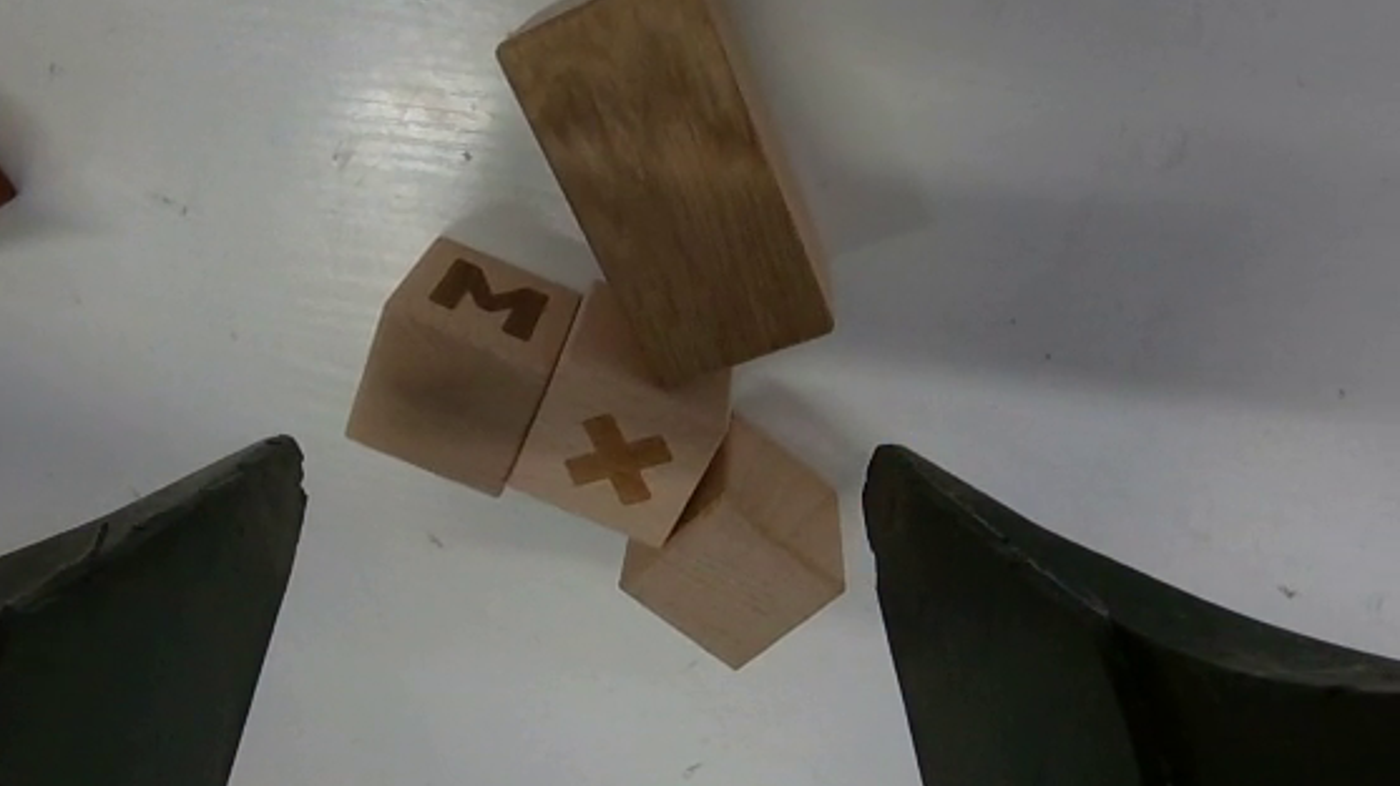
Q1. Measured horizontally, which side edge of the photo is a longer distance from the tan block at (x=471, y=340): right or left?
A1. right

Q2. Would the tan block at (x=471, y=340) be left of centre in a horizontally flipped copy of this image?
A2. no

